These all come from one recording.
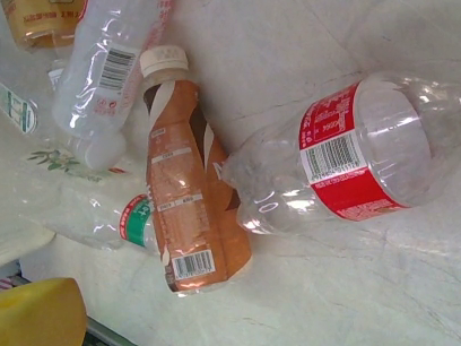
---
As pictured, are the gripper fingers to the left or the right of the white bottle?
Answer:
Right
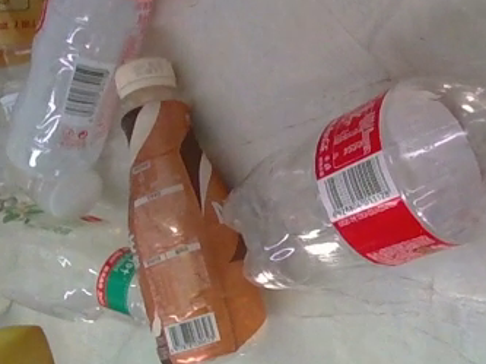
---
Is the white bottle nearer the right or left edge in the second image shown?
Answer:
Right
